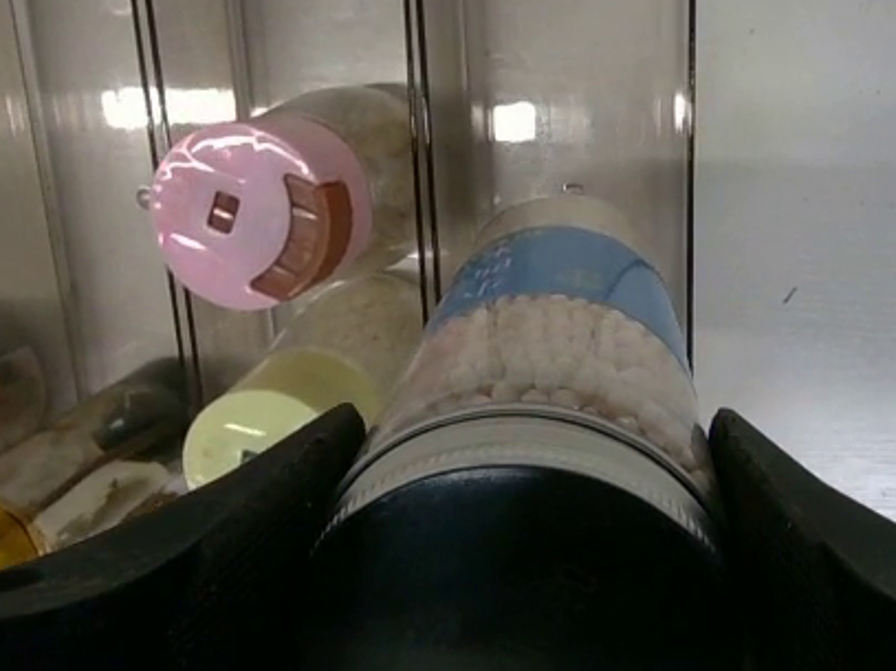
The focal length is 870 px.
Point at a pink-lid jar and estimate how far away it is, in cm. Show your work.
Location: (287, 199)
Edge pixels: (264, 112), (320, 282)
Size in the image = √((320 - 264)² + (282 - 112)²) = 179 px
Real size ≈ 4.3 cm
Distance from the camera = focal length · real size / size in the image = 870 · 4.3 / 179 = 20.9 cm
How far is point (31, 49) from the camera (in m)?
0.312
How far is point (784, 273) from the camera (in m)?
0.312
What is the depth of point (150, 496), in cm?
29.3
